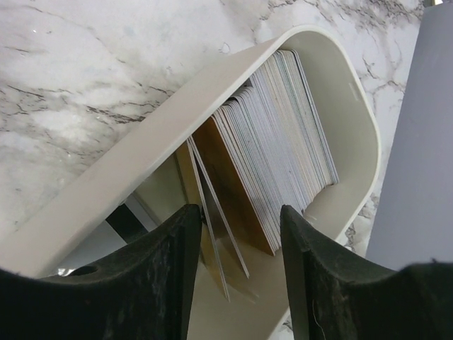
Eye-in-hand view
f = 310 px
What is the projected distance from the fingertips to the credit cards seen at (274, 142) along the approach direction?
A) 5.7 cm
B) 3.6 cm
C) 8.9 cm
B
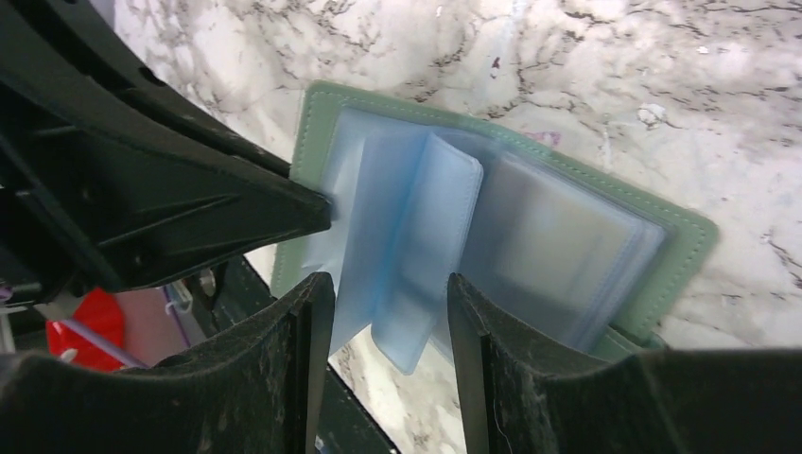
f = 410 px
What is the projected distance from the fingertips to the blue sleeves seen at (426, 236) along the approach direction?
1.5 cm.
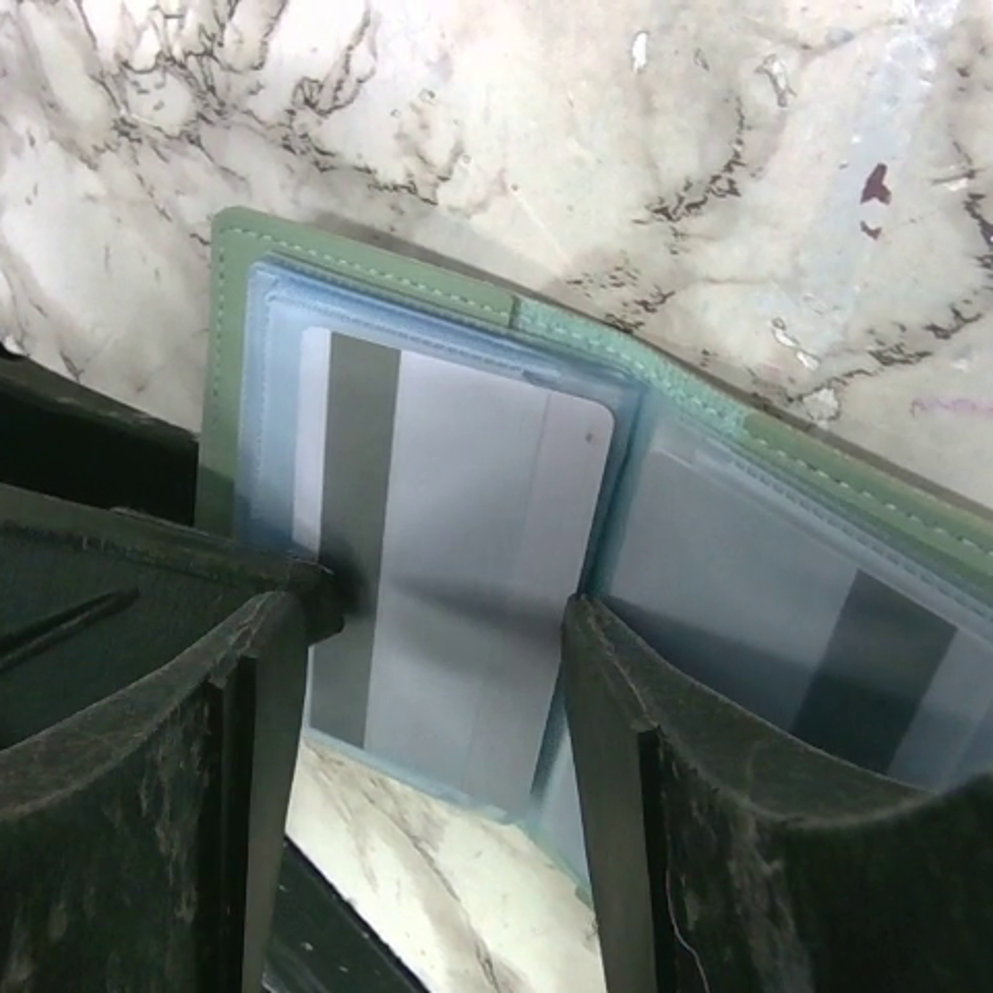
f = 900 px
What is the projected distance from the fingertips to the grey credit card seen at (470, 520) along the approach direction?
1.3 cm.
